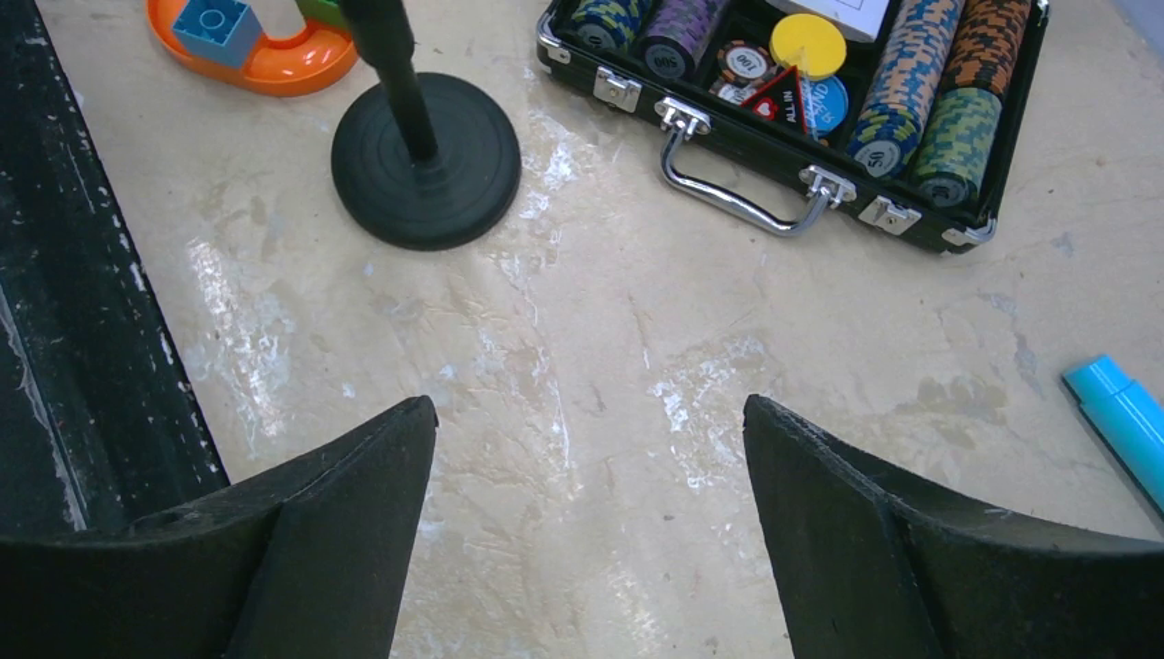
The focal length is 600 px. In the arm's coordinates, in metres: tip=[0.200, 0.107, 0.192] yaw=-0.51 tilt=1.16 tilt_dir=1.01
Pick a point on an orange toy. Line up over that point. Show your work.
Orange toy: at (297, 65)
Going straight down, the gripper lands at: (553, 499)
Error right in the picture: about -0.161 m
Error up in the picture: about 0.249 m
Picture right, in the arm's axes = (cos(yaw), sin(yaw)) = (cos(-0.51), sin(-0.51)) = (0.873, -0.488)
Picture up, in the arm's axes = (-sin(yaw), cos(yaw)) = (0.488, 0.873)
Move = error right * picture right + error up * picture up = -0.161 * (0.873, -0.488) + 0.249 * (0.488, 0.873) = (-0.019, 0.296) m
New position = tip + move = (0.200, 0.107) + (-0.019, 0.296) = (0.181, 0.403) m
Distance to move = sqrt((-0.019)^2 + 0.296^2) = 0.297 m
Lined up already (within 0.02 m)? 0.297 >= 0.02, so no
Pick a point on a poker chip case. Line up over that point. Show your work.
Poker chip case: at (806, 164)
Going straight down, the gripper lands at: (553, 499)
Error right in the picture: about 0.143 m
Error up in the picture: about 0.188 m
Picture right, in the arm's axes = (cos(yaw), sin(yaw)) = (cos(-0.51), sin(-0.51)) = (0.873, -0.488)
Picture up, in the arm's axes = (-sin(yaw), cos(yaw)) = (0.488, 0.873)
Move = error right * picture right + error up * picture up = 0.143 * (0.873, -0.488) + 0.188 * (0.488, 0.873) = (0.217, 0.094) m
New position = tip + move = (0.200, 0.107) + (0.217, 0.094) = (0.417, 0.201) m
Distance to move = sqrt(0.217^2 + 0.094^2) = 0.236 m
Lined up already (within 0.02 m)? 0.236 >= 0.02, so no
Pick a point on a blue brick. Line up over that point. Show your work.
Blue brick: at (220, 47)
Going straight down, the gripper lands at: (553, 499)
Error right in the picture: about -0.192 m
Error up in the picture: about 0.237 m
Picture right, in the arm's axes = (cos(yaw), sin(yaw)) = (cos(-0.51), sin(-0.51)) = (0.873, -0.488)
Picture up, in the arm's axes = (-sin(yaw), cos(yaw)) = (0.488, 0.873)
Move = error right * picture right + error up * picture up = -0.192 * (0.873, -0.488) + 0.237 * (0.488, 0.873) = (-0.052, 0.301) m
New position = tip + move = (0.200, 0.107) + (-0.052, 0.301) = (0.148, 0.408) m
Distance to move = sqrt((-0.052)^2 + 0.301^2) = 0.305 m
Lined up already (within 0.02 m)? 0.305 >= 0.02, so no
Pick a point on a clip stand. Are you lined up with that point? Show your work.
Clip stand: at (426, 151)
Going straight down, the gripper lands at: (553, 499)
Error right in the picture: about -0.077 m
Error up in the picture: about 0.184 m
Picture right, in the arm's axes = (cos(yaw), sin(yaw)) = (cos(-0.51), sin(-0.51)) = (0.873, -0.488)
Picture up, in the arm's axes = (-sin(yaw), cos(yaw)) = (0.488, 0.873)
Move = error right * picture right + error up * picture up = -0.077 * (0.873, -0.488) + 0.184 * (0.488, 0.873) = (0.023, 0.198) m
New position = tip + move = (0.200, 0.107) + (0.023, 0.198) = (0.223, 0.305) m
Distance to move = sqrt(0.023^2 + 0.198^2) = 0.199 m
Lined up (within 0.02 m)? 0.199 >= 0.02, so no
